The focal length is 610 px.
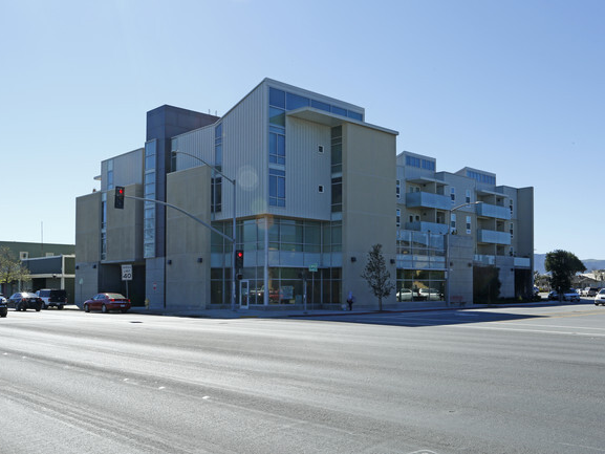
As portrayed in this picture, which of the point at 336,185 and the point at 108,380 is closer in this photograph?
the point at 108,380

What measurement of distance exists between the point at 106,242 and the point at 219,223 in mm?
16911

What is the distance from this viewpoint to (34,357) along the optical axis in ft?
46.5

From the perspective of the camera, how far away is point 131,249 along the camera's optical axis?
5500 cm

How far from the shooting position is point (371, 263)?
145 ft

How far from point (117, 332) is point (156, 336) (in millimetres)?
2333

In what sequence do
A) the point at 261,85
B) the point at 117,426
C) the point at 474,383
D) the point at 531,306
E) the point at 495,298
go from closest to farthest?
the point at 117,426, the point at 474,383, the point at 261,85, the point at 531,306, the point at 495,298

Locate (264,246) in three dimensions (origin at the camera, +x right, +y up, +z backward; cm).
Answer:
(-270, -142, -4340)

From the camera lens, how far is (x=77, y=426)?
7281mm

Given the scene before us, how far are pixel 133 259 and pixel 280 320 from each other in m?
27.0

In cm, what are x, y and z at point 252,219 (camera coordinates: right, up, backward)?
(-374, 55, -4502)

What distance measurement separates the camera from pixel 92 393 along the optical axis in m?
9.31

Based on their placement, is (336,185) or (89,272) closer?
(336,185)

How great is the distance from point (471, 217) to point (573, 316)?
1476 inches

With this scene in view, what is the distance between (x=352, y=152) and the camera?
152 feet

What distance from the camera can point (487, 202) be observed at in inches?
3001

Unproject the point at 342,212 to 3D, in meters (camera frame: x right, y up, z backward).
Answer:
(3.00, 1.11, -45.67)

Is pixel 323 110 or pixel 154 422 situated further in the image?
pixel 323 110

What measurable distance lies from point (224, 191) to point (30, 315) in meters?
16.0

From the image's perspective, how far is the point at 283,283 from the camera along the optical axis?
145ft

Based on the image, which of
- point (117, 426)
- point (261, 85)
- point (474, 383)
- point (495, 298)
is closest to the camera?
point (117, 426)

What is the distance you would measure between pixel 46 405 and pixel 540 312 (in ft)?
117

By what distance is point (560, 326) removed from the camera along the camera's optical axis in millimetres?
25031
